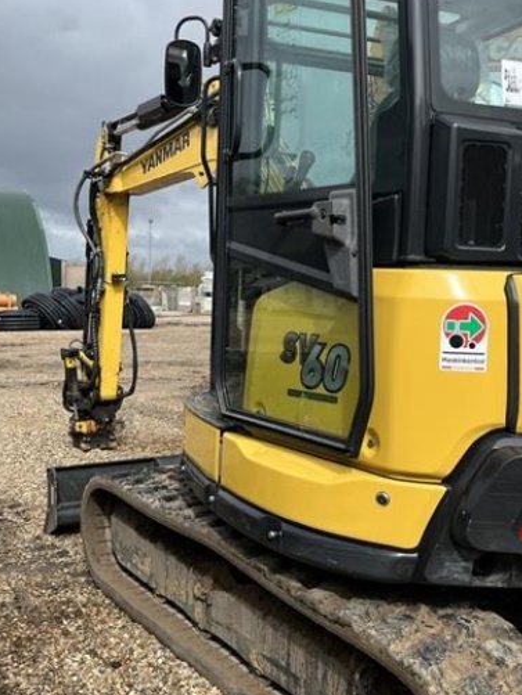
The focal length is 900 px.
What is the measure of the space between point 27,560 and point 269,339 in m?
2.70

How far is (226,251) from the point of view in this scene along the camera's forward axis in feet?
12.3

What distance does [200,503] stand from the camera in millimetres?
4327

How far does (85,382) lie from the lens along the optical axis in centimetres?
773

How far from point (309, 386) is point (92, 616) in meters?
2.05

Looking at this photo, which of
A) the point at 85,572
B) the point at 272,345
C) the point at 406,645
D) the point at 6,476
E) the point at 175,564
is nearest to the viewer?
the point at 406,645

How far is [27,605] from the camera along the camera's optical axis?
4739mm

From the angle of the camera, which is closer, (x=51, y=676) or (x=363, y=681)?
(x=363, y=681)

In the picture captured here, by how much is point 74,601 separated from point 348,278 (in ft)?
8.99

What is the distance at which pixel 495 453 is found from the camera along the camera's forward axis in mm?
2779

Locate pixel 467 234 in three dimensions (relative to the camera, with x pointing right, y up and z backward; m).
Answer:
(0.66, 0.36, -2.88)

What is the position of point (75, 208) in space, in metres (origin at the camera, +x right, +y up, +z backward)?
(-1.48, 1.11, -7.29)

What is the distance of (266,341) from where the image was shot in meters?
3.58

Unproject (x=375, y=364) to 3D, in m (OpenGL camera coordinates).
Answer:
(0.37, -0.06, -2.90)

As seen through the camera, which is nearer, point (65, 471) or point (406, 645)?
point (406, 645)

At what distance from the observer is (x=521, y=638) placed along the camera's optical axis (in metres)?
2.86

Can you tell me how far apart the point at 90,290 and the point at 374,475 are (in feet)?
16.1

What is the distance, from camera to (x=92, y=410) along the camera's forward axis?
785 centimetres

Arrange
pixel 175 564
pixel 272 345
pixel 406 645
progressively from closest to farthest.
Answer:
pixel 406 645 < pixel 272 345 < pixel 175 564

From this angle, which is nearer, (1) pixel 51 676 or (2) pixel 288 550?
(2) pixel 288 550

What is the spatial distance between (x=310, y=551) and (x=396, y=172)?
1320mm

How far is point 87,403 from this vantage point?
25.6 ft

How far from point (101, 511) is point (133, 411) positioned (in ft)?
17.7
